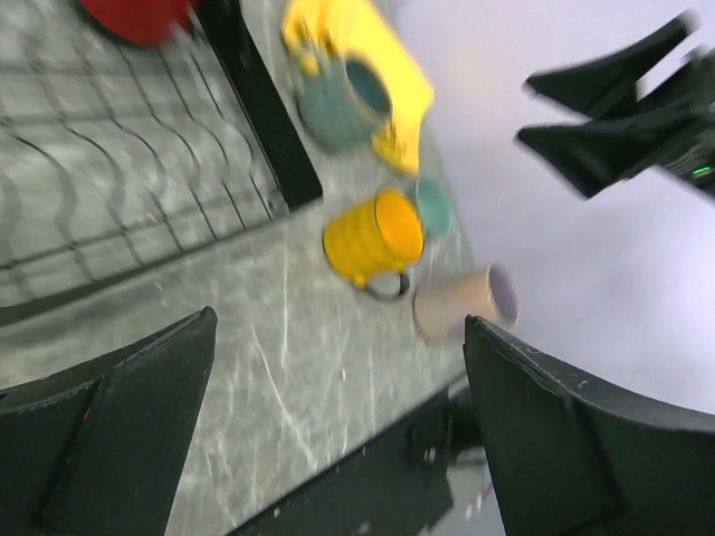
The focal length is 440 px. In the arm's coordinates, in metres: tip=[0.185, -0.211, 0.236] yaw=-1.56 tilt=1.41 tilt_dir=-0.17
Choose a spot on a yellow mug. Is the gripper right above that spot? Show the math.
Yellow mug: pixel (375, 237)
Going straight down, the gripper lands at: (92, 395)
Offset right in the picture ≈ 0.202 m
Offset up in the picture ≈ 0.180 m
Picture right, in the arm's axes = (cos(yaw), sin(yaw)) = (cos(-1.56), sin(-1.56)) = (0.011, -1.000)
Picture up, in the arm's axes = (-sin(yaw), cos(yaw)) = (1.000, 0.011)
Move = offset right × picture right + offset up × picture up = 0.202 × (0.011, -1.000) + 0.180 × (1.000, 0.011) = (0.182, -0.200) m
Goal = tip + move = (0.185, -0.211) + (0.182, -0.200) = (0.367, -0.411) m
Distance to move = √(0.182² + (-0.200)²) = 0.270 m
Lined up (within 0.02 m)? 0.270 ≥ 0.02, so no
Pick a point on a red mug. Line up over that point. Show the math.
Red mug: pixel (142, 22)
Going straight down, the gripper lands at: (92, 395)
Offset right in the picture ≈ -0.052 m, ignoring height (the point only appears right of the landing spot because of the viewpoint)
Offset up in the picture ≈ 0.283 m
Picture right, in the arm's axes = (cos(yaw), sin(yaw)) = (cos(-1.56), sin(-1.56)) = (0.011, -1.000)
Picture up, in the arm's axes = (-sin(yaw), cos(yaw)) = (1.000, 0.011)
Move = offset right × picture right + offset up × picture up = -0.052 × (0.011, -1.000) + 0.283 × (1.000, 0.011) = (0.282, 0.055) m
Goal = tip + move = (0.185, -0.211) + (0.282, 0.055) = (0.467, -0.156) m
Distance to move = √(0.282² + 0.055²) = 0.287 m
Lined up to begin with (within 0.02 m)? 0.287 ≥ 0.02, so no
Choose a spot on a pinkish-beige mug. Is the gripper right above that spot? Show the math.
Pinkish-beige mug: pixel (483, 293)
Going straight down, the gripper lands at: (92, 395)
Offset right in the picture ≈ 0.365 m
Offset up in the picture ≈ 0.160 m
Picture right, in the arm's axes = (cos(yaw), sin(yaw)) = (cos(-1.56), sin(-1.56)) = (0.011, -1.000)
Picture up, in the arm's axes = (-sin(yaw), cos(yaw)) = (1.000, 0.011)
Move = offset right × picture right + offset up × picture up = 0.365 × (0.011, -1.000) + 0.160 × (1.000, 0.011) = (0.164, -0.363) m
Goal = tip + move = (0.185, -0.211) + (0.164, -0.363) = (0.349, -0.574) m
Distance to move = √(0.164² + (-0.363)²) = 0.398 m
Lined up (within 0.02 m)? 0.398 ≥ 0.02, so no
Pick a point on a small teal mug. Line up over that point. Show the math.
Small teal mug: pixel (343, 101)
Going straight down, the gripper lands at: (92, 395)
Offset right in the picture ≈ 0.153 m
Offset up in the picture ≈ 0.338 m
Picture right, in the arm's axes = (cos(yaw), sin(yaw)) = (cos(-1.56), sin(-1.56)) = (0.011, -1.000)
Picture up, in the arm's axes = (-sin(yaw), cos(yaw)) = (1.000, 0.011)
Move = offset right × picture right + offset up × picture up = 0.153 × (0.011, -1.000) + 0.338 × (1.000, 0.011) = (0.340, -0.149) m
Goal = tip + move = (0.185, -0.211) + (0.340, -0.149) = (0.525, -0.360) m
Distance to move = √(0.340² + (-0.149)²) = 0.371 m
Lined up to begin with (within 0.02 m)? 0.371 ≥ 0.02, so no
